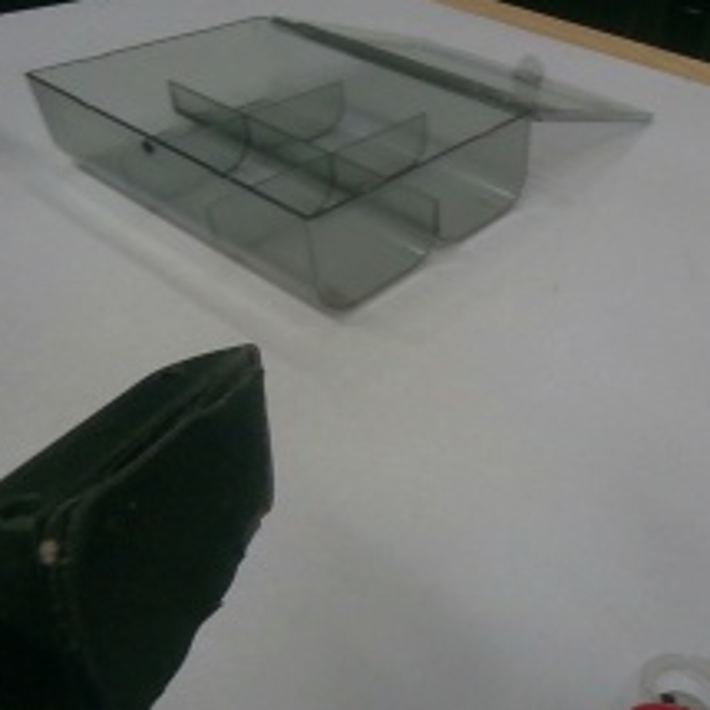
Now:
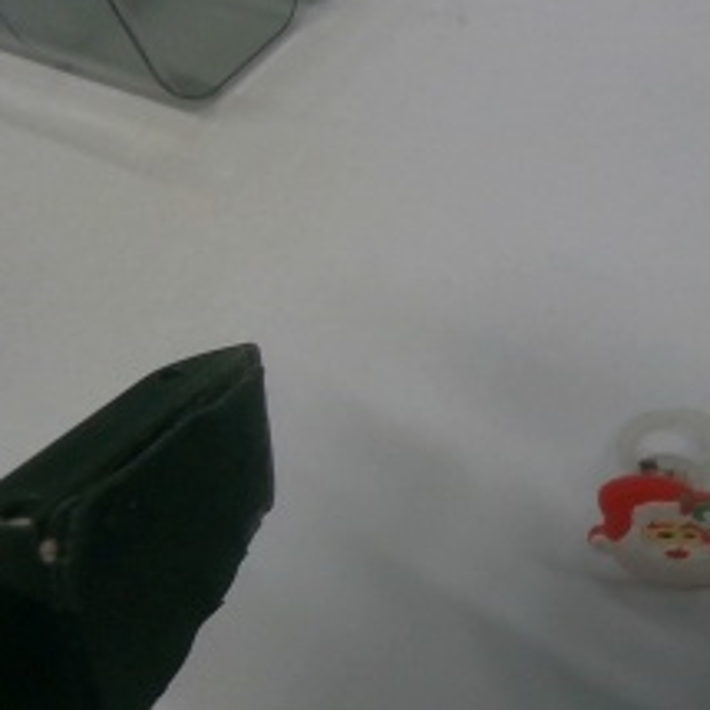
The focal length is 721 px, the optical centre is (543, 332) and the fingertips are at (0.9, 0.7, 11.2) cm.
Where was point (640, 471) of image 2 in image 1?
[661, 701]
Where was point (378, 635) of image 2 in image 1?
out of view
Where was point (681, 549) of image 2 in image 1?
out of view
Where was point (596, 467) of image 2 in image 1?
[619, 692]
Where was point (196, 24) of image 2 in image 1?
[348, 249]
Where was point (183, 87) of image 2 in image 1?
[330, 297]
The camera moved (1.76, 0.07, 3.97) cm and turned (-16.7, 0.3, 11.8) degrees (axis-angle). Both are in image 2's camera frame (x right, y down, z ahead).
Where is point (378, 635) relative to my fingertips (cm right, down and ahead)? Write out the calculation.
Match in image 1: out of view, so can't triangulate
Depth: about 12.8 cm
Right of the camera = (x - centre x) * depth / focal length = (378 - 543) * 12.8 / 721 = -2.9 cm
Down from the camera = (y - centre y) * depth / focal length = (635 - 332) * 12.8 / 721 = 5.4 cm
From the fingertips = (right, down, depth) - fingertips = (-2.9, 5.4, 12.8) - (0.9, 0.7, 11.2) = (-3.8, 4.7, 1.6) cm
Between the fingers? no
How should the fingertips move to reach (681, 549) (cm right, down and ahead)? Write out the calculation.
Match in image 1: out of view, so can't triangulate
Depth: about 12.0 cm
Right of the camera = (x - centre x) * depth / focal length = (681 - 543) * 12.0 / 721 = 2.3 cm
Down from the camera = (y - centre y) * depth / focal length = (549 - 332) * 12.0 / 721 = 3.6 cm
From the fingertips = (right, down, depth) - fingertips = (2.3, 3.6, 12.0) - (0.9, 0.7, 11.2) = (1.4, 2.9, 0.8) cm
Between the fingers? no
